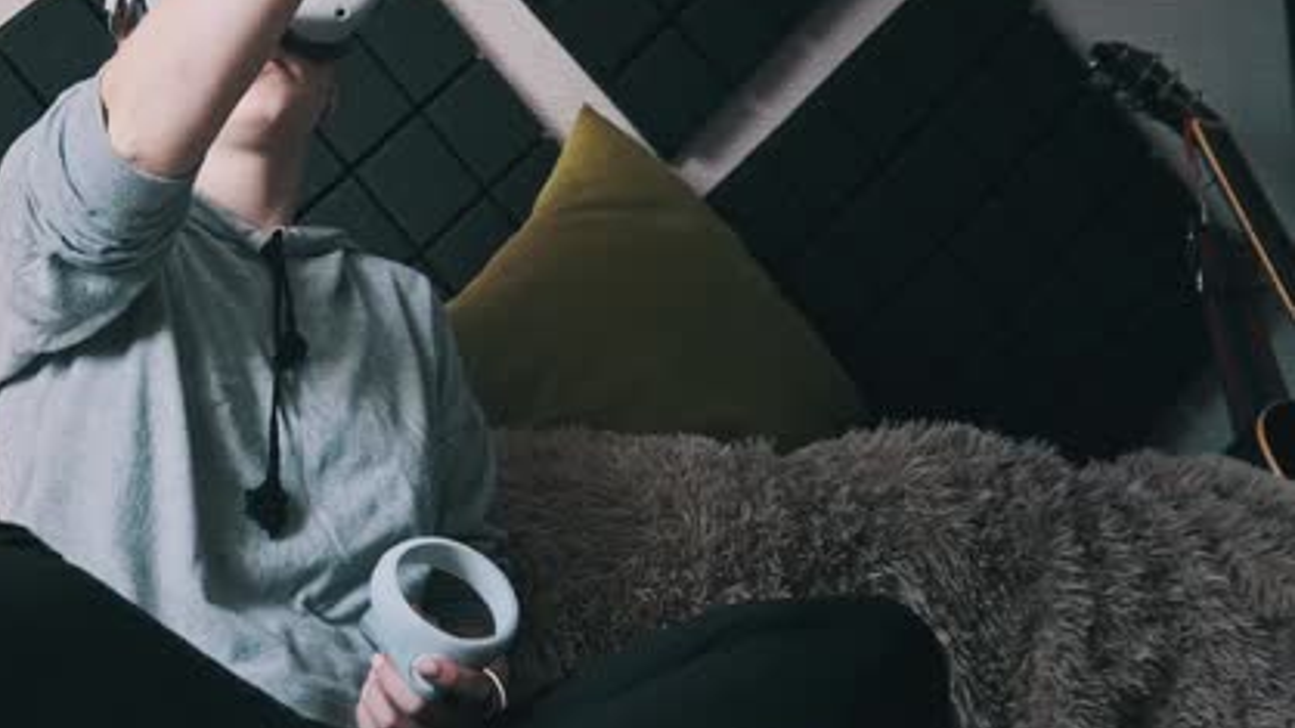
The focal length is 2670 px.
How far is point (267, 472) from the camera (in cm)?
216.4
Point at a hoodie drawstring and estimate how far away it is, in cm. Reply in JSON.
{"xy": [280, 360], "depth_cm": 221.4}
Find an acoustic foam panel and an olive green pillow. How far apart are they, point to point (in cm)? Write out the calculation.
Acoustic foam panel: pixel (370, 150), depth ≈ 301.1 cm
Olive green pillow: pixel (639, 314), depth ≈ 287.9 cm
Gap in the image plane ≈ 34.4 cm
Depth gap = 301.1 − 287.9 = 13.2 cm
Total distance = √(gap in the image plane² + depth gap²) = √(34.4² + 13.2²) = 36.8 cm
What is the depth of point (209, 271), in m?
2.24
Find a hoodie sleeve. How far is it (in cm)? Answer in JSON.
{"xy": [72, 230], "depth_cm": 202.5}
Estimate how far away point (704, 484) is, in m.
2.56
